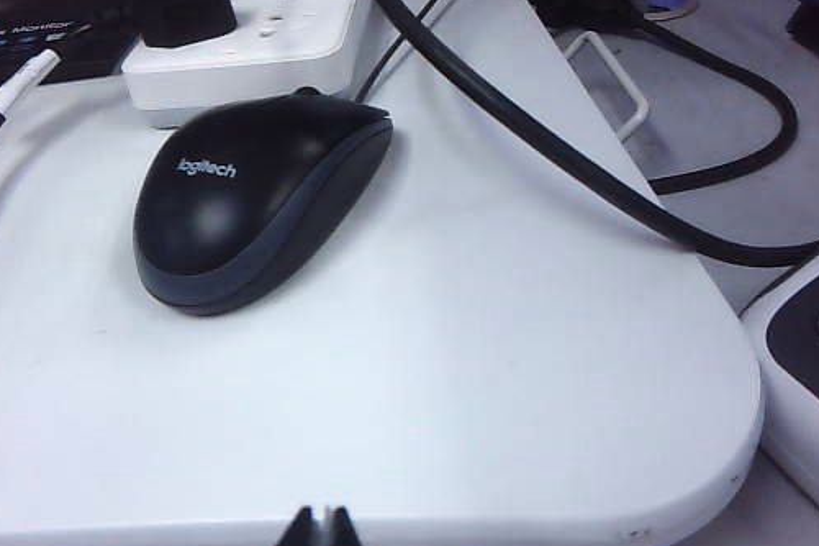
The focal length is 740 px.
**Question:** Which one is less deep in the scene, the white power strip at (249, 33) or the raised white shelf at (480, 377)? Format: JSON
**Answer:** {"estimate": "raised white shelf"}

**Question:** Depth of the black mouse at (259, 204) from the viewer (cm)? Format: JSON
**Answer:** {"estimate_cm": 21}

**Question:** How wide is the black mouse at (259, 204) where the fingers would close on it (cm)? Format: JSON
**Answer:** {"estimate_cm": 6}

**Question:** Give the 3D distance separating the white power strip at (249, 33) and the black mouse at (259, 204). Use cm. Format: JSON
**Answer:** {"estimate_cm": 12}

